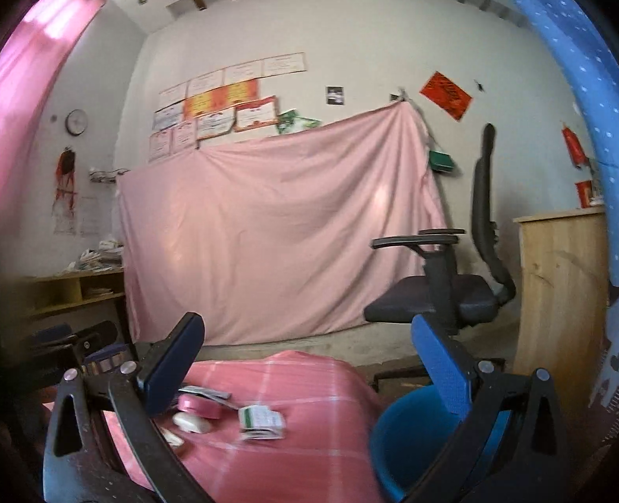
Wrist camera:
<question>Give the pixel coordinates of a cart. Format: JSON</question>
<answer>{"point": null}</answer>
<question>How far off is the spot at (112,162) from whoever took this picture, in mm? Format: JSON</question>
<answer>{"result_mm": 1284}</answer>
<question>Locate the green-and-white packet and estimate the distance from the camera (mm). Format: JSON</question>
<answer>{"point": [261, 421], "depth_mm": 223}</answer>
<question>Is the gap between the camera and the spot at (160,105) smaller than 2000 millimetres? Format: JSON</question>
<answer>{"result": true}</answer>
